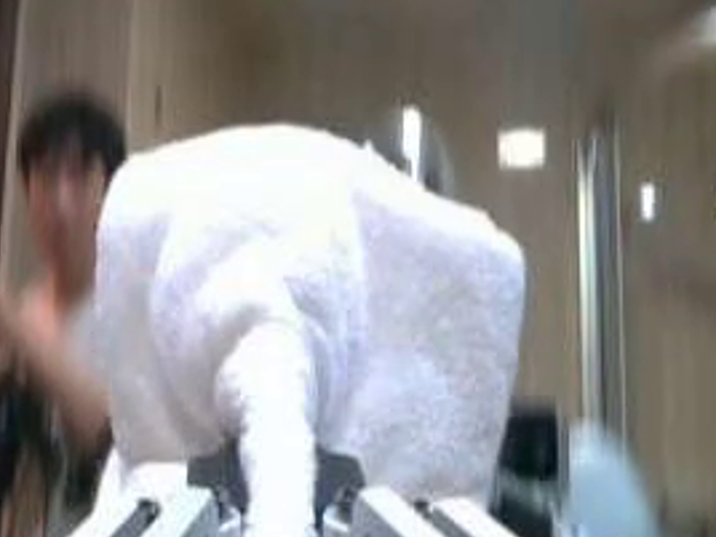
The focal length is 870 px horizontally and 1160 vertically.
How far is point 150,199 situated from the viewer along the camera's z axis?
8.71 inches

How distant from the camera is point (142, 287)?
8.59 inches

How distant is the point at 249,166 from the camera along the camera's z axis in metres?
0.219

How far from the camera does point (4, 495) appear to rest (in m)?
1.329

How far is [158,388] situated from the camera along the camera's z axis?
21.6cm

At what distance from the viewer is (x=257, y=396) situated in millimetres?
190

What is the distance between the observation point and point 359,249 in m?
0.221

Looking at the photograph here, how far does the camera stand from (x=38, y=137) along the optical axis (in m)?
1.403

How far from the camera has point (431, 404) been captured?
8.77 inches

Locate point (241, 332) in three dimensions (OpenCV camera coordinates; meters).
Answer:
(-0.028, 0.011, 0.199)
